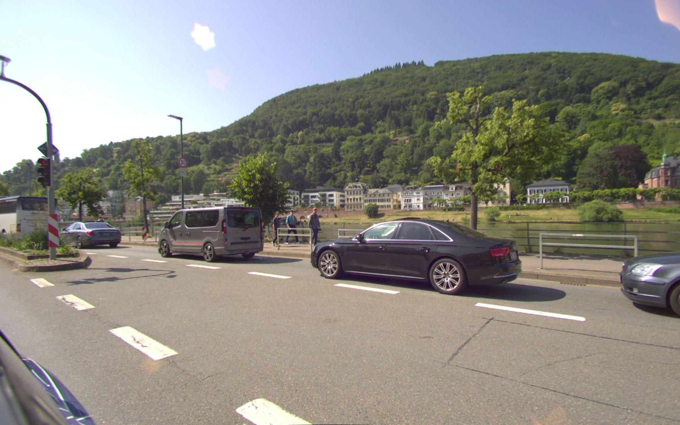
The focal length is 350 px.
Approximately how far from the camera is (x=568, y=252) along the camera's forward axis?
11.8 metres

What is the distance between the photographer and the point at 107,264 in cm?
1213

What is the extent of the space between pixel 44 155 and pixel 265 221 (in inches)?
280

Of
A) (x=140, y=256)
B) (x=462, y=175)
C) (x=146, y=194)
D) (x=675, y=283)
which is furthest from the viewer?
(x=146, y=194)

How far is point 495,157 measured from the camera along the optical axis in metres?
11.4

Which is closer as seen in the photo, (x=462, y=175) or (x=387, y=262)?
(x=387, y=262)

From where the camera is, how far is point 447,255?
697cm

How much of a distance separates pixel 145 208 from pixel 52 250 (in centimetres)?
1380

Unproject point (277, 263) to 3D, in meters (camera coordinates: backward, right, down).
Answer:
(-12.27, -1.99, 1.76)

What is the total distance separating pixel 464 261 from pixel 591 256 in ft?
23.6

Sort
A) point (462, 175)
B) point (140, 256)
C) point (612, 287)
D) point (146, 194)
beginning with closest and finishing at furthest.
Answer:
point (612, 287) → point (462, 175) → point (140, 256) → point (146, 194)

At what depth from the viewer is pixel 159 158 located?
25992mm

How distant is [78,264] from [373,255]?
9.21m

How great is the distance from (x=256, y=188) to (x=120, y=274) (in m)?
9.90

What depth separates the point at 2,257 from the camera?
13334mm

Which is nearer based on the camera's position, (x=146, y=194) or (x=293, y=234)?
(x=293, y=234)

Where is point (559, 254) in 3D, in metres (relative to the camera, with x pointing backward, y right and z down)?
(-11.88, 7.56, 1.41)

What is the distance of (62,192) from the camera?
32.3 metres

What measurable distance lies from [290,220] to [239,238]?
226 inches

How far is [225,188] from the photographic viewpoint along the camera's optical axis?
61.2 ft

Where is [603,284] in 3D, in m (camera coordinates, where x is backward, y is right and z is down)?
(-7.94, 6.04, 1.61)

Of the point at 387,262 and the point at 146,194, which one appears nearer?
the point at 387,262

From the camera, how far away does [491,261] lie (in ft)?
21.3
